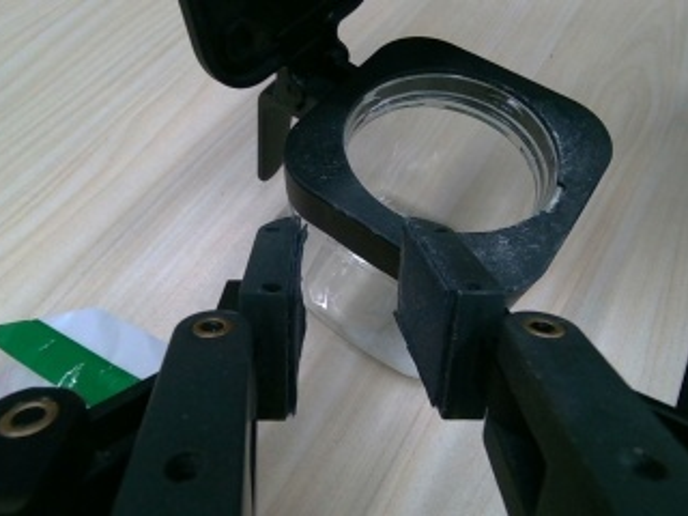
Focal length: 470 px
What distance is the spot at (x=648, y=56) from the camera at (millimeters)? Digits only.
284
Verify: the spot at (x=74, y=265) has smaller depth from the camera than the spot at (x=504, y=433).
No
between the spot at (x=117, y=134) and the spot at (x=517, y=443) which is further from camera
spot at (x=117, y=134)
Distance of the spot at (x=506, y=441) relative to the spot at (x=117, y=134) (millimeters)? Digits only.
227
Depth of the spot at (x=506, y=441) from the viewer (millimeters)? Digits only.
74
